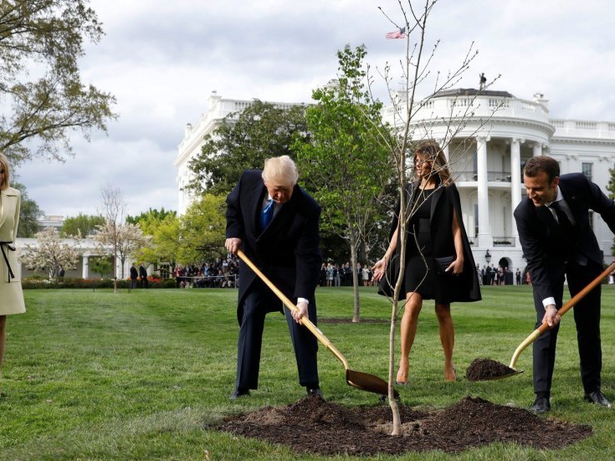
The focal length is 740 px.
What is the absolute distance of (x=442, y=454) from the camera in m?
3.79

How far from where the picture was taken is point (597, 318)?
5.33m

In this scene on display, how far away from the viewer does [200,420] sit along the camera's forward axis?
4.71 meters

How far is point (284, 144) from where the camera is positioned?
42.9m

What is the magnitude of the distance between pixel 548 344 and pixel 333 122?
11474 millimetres

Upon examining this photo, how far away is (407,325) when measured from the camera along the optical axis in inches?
259

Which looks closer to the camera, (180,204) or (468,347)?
(468,347)

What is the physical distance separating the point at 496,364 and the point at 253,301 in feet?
6.69

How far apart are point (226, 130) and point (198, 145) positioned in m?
24.9

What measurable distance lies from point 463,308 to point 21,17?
1339 centimetres

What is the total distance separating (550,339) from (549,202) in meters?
0.97

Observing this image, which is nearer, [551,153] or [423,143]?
[423,143]

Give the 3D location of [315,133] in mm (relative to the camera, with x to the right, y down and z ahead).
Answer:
(171, -2172, 16537)

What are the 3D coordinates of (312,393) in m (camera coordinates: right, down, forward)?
(0.04, 1.24, 5.61)

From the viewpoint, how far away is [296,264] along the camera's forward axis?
571cm

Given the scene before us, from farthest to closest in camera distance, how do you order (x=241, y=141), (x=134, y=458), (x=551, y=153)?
(x=551, y=153) > (x=241, y=141) > (x=134, y=458)

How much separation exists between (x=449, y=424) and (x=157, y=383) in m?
3.11

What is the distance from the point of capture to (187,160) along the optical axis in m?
78.0

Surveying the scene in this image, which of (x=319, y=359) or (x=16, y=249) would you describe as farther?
(x=319, y=359)

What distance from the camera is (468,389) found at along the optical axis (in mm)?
6087

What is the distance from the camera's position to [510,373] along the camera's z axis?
5577mm

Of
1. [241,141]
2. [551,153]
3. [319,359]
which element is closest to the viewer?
[319,359]

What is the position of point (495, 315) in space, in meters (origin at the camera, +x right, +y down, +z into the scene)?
(4.30, 1.95, 16.69)
